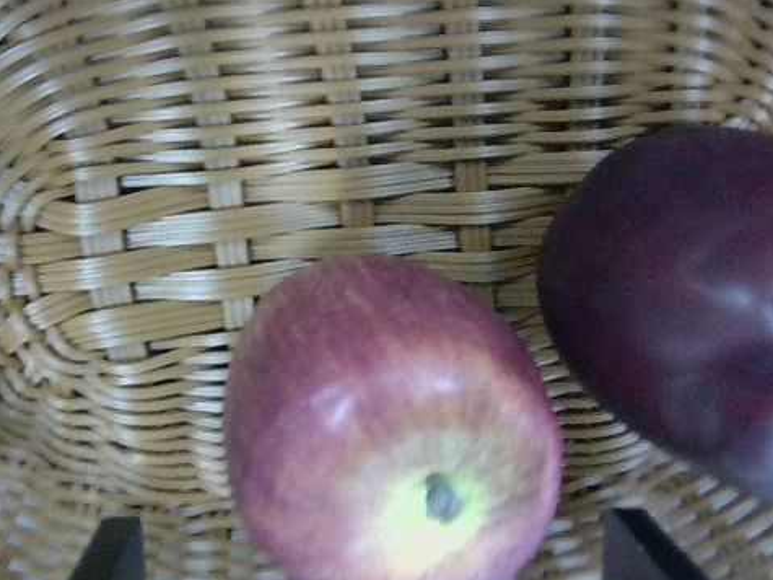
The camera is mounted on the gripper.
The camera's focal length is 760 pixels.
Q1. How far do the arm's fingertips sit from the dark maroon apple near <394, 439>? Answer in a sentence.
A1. Measured at the fingertips, my distance to the dark maroon apple near <394, 439> is 2.5 cm.

